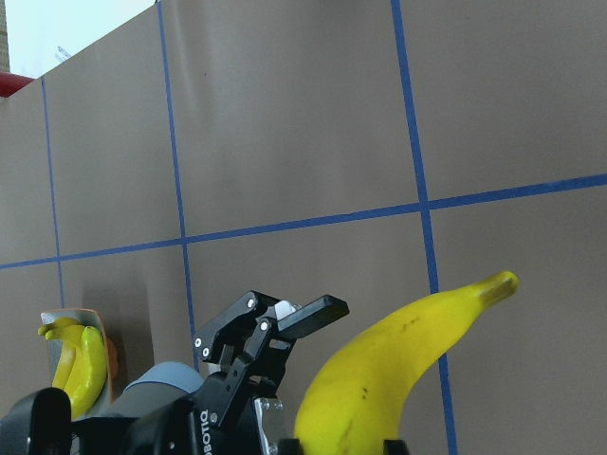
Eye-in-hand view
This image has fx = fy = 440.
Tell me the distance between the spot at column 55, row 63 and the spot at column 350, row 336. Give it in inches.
About 41.7 in.
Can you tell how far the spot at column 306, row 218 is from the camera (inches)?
About 22.6 in.
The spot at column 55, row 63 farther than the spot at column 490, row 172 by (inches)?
About 26.5 in.
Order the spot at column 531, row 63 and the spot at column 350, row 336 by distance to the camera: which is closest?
The spot at column 531, row 63.
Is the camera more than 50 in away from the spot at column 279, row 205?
No.
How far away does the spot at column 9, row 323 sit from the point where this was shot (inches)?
About 42.8 in.
